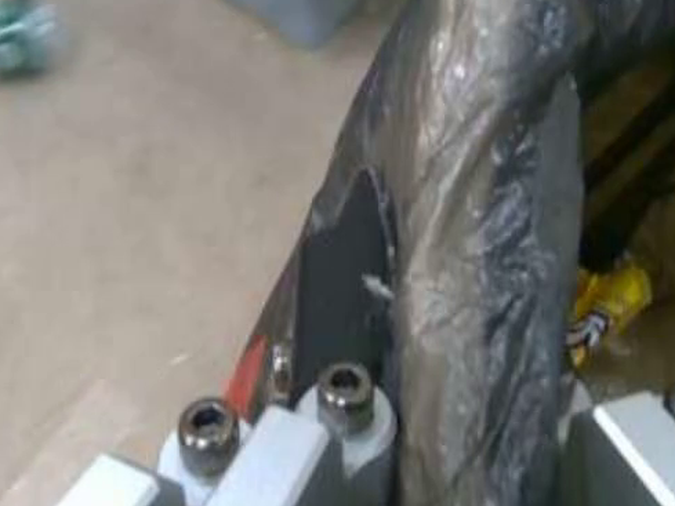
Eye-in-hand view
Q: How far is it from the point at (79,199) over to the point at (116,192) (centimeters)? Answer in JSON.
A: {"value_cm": 3.4}
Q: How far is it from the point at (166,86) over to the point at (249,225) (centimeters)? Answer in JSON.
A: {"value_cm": 16.7}
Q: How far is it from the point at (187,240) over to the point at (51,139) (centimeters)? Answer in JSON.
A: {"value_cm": 17.3}
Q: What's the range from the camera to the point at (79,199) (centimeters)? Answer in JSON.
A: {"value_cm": 61.4}
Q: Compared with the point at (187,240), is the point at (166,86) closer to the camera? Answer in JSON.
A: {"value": false}
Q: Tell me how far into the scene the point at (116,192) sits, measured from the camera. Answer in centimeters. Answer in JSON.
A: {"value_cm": 61.9}
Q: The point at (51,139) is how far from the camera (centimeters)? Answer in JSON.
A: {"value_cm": 64.8}
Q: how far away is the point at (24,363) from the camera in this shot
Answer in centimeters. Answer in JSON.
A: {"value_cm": 53.4}
